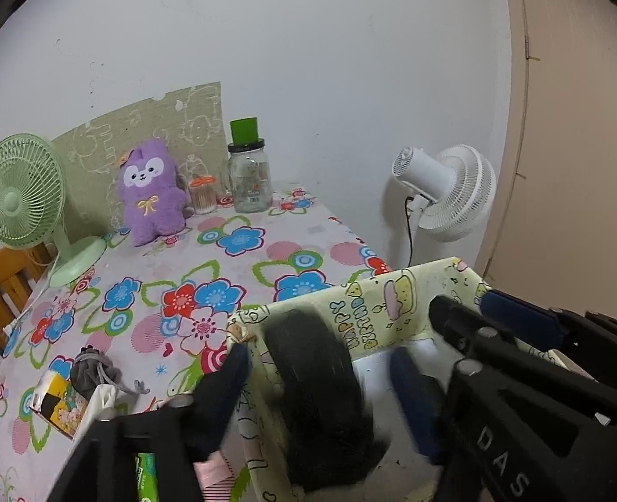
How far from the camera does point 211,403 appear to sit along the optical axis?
0.075 metres

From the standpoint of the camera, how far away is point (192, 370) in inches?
9.44

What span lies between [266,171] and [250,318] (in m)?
0.404

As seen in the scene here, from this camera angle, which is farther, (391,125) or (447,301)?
(391,125)

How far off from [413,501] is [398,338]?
0.479ft

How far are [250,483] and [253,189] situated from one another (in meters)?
0.472

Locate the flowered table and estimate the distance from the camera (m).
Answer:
[243,274], 0.367 m

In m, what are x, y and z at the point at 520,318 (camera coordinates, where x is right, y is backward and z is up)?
(0.107, -0.103, -0.031)

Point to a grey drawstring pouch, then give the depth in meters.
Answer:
(92,368), 0.202 meters

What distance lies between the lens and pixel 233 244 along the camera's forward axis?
440 millimetres

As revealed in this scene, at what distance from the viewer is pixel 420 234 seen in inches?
38.10

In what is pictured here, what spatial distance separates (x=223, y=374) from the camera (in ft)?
0.302

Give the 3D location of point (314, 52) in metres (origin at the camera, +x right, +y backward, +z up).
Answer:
(0.009, -0.533, 0.489)

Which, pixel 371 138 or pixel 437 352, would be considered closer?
pixel 437 352

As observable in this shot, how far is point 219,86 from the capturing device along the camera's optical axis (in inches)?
19.94

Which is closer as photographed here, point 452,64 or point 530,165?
point 452,64

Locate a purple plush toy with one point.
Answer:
(152,193)

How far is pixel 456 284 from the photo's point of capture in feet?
0.689

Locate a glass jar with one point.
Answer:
(249, 181)

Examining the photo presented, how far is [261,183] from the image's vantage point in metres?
0.514

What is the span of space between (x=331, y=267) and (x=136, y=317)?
0.281 metres

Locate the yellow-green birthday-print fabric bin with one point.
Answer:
(405, 296)
